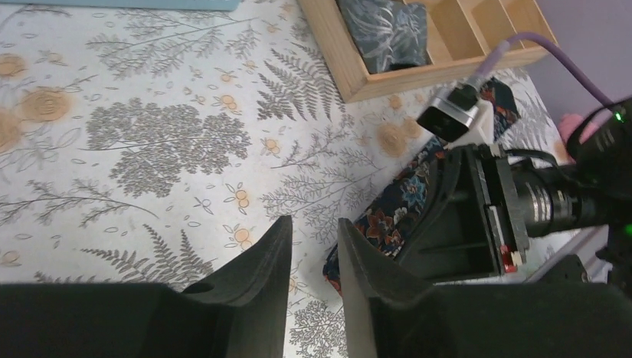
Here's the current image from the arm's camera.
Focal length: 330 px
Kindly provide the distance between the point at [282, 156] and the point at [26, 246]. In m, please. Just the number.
0.207
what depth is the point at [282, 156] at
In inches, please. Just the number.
13.0
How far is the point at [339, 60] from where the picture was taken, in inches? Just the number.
14.4
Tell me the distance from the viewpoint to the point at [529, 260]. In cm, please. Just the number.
44.0
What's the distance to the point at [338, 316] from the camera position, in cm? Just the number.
30.6
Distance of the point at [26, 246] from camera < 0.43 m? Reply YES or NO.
YES
